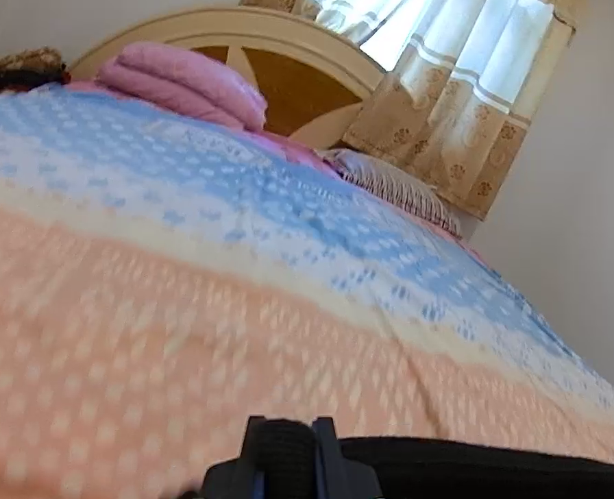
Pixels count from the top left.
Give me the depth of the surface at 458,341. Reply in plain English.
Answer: Close to 550 mm.
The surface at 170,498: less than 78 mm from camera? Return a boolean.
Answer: false
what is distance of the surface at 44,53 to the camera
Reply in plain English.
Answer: About 1333 mm from the camera.
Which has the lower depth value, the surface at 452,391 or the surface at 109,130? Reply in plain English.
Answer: The surface at 452,391 is the nearer one.
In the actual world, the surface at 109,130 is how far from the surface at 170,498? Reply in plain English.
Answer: Approximately 760 mm.
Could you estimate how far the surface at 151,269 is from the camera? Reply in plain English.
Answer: It's 350 mm away.
